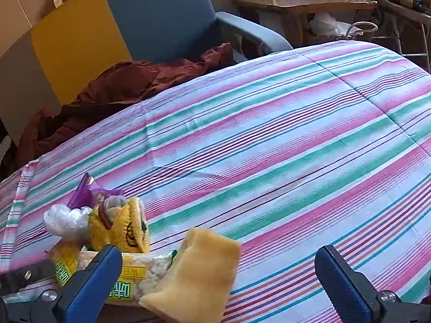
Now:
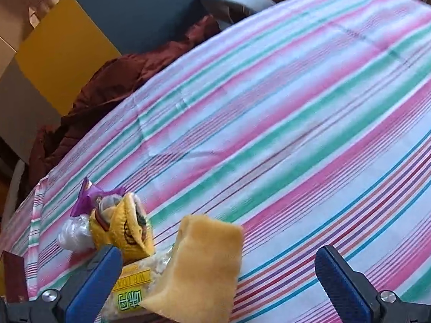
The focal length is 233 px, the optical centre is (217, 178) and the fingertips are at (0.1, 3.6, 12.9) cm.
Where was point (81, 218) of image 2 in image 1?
[82, 211]
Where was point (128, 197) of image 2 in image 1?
[135, 201]
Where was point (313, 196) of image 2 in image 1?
[305, 231]
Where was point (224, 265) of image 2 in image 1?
[222, 277]
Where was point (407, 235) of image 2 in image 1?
[380, 271]
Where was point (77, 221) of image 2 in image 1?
[75, 213]
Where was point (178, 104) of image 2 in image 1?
[188, 123]
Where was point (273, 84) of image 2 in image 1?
[282, 125]
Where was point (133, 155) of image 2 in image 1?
[136, 161]
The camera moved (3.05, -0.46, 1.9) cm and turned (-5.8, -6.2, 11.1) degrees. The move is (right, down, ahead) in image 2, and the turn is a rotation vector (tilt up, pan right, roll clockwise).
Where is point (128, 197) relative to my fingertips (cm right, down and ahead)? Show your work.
Same point in image 1: (135, 201)
Lens distortion: small
With the camera's turn undone = (135, 201) rotated by (5.8, 6.2, -11.1) degrees = (166, 190)
Disparity in x = 166 − 128 = 38 px
Pixels from centre = 166 − 217 = -51 px
Depth = (focal length × move right − pixels from centre × move ahead) ÷ disparity = (233 × 3.05 − (-51) × 1.9) ÷ 38 = (710.65 − (-96.9)) ÷ 38 = 807.55 ÷ 38 = 21.3 cm
Right of the camera ≈ -8.6 cm
Down from the camera ≈ 1.9 cm
Offset = (right, down, depth) − fingertips = (-8.6, 1.9, 21.3) − (0.1, 3.6, 12.9) = (-8.7, -1.7, 8.4) cm
Between the fingers? no
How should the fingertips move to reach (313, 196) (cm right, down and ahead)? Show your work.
Same point in image 1: (305, 231)
Lens distortion: small
With the camera's turn undone = (305, 231) rotated by (5.8, 6.2, -11.1) degrees = (340, 188)
Disparity in x = 340 − 313 = 27 px
Pixels from centre = 340 − 217 = 123 px
Depth = (focal length × move right − pixels from centre × move ahead) ÷ disparity = (233 × 3.05 − 123 × 1.9) ÷ 27 = (710.65 − 233.7) ÷ 27 = 476.95 ÷ 27 = 17.7 cm
Right of the camera ≈ 7.8 cm
Down from the camera ≈ 1.5 cm
Offset = (right, down, depth) − fingertips = (7.8, 1.5, 17.7) − (0.1, 3.6, 12.9) = (7.7, -2.1, 4.8) cm
Between the fingers? no
